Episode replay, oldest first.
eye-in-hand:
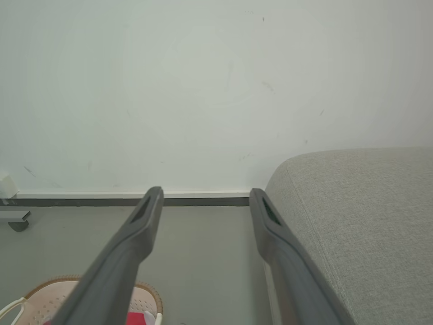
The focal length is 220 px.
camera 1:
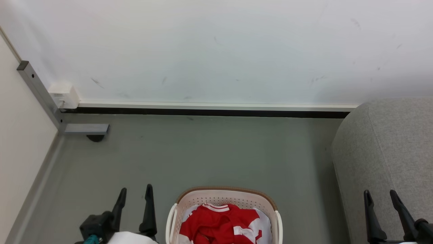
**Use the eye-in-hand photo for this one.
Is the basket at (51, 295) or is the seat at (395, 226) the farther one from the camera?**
The basket

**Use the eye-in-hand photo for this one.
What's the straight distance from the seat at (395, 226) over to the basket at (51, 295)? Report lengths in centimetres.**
Approximately 63.2 cm

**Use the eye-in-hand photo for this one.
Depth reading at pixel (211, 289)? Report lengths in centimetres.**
Approximately 55.6 cm

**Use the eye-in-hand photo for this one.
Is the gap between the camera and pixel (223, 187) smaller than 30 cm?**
No

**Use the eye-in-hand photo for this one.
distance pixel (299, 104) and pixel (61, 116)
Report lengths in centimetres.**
Approximately 75.0 cm

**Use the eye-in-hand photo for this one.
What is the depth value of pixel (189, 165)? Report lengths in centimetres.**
Approximately 77.1 cm

